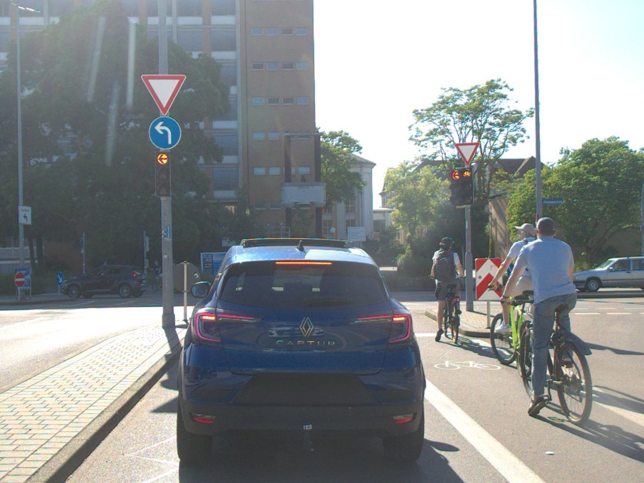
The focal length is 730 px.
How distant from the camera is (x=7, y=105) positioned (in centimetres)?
4985

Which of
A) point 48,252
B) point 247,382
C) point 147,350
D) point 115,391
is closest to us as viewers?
point 247,382

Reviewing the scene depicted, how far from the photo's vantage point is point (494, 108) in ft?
238

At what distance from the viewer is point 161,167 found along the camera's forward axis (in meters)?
53.7

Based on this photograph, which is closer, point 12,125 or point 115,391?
point 115,391

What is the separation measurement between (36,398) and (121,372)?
62.1 inches

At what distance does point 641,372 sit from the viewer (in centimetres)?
946

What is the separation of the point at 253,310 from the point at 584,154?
44177mm

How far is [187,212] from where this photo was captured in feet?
206

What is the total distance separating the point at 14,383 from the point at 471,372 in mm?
5594

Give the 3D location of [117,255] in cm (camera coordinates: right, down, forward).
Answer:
(-1768, 115, 6274)

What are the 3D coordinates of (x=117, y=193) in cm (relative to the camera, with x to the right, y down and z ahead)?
(-1467, -326, 5208)

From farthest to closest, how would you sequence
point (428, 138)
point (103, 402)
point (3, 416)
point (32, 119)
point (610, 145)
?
point (428, 138) → point (32, 119) → point (610, 145) → point (103, 402) → point (3, 416)

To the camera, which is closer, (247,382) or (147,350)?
(247,382)

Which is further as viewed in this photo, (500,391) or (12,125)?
(12,125)

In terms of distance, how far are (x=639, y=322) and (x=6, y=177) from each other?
43.6 metres

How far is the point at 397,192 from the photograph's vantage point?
3129 inches

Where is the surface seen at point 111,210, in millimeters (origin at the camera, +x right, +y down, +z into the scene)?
(-14666, -2057, 50508)

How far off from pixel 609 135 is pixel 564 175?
5.73 m

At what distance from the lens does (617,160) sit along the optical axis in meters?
43.2

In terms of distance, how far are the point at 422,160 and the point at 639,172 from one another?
98.2 ft

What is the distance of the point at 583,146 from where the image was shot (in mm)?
46451

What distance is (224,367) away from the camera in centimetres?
476
